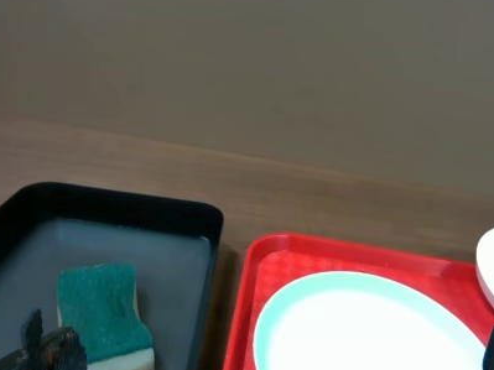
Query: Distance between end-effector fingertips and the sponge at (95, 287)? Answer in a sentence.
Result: Right now, the sponge at (95, 287) is 0.236 m from the gripper tips.
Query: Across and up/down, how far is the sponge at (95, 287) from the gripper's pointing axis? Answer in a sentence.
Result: The alignment correction needed for the sponge at (95, 287) in gripper coordinates is 0.136 m to the left and 0.107 m down.
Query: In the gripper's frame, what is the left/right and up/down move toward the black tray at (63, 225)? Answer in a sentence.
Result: To center the black tray at (63, 225) on the tool axis, the gripper moves 0.212 m to the left and 0.112 m down.
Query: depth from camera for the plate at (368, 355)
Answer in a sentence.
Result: The picture puts the plate at (368, 355) at a depth of 0.311 m.
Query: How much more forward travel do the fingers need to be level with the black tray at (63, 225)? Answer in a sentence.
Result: Ignoring sideways offset, the black tray at (63, 225) is ahead of the fingertips along the approach axis by 0.263 m.
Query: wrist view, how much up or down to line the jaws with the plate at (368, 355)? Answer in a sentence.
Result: According to the wrist camera, the plate at (368, 355) sits relative to the claw's center line at 0.169 m down.
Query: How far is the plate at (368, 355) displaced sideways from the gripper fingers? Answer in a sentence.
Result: Relative to the jaws, the side-to-side position of the plate at (368, 355) is 0.064 m to the right.
